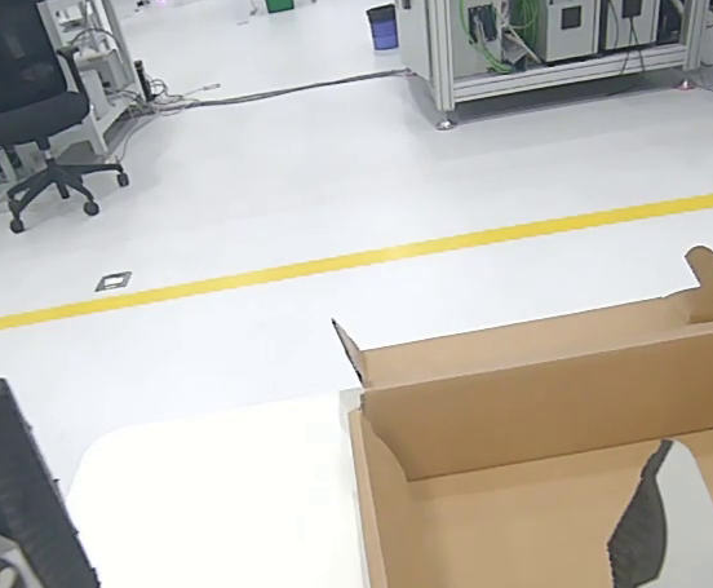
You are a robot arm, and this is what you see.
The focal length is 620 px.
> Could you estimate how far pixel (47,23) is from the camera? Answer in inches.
I'd estimate 115.2 inches.
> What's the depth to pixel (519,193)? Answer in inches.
Maybe 93.7 inches.
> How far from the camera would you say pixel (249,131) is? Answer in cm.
350.7 centimeters.
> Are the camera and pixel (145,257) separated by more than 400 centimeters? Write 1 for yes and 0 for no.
0
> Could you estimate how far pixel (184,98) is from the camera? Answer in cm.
415.9 centimeters from the camera.
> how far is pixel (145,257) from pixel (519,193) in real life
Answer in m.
About 1.433 meters apart.
